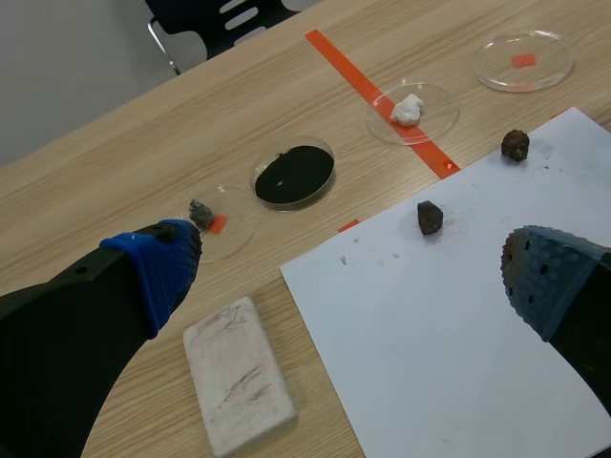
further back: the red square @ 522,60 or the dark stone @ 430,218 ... the red square
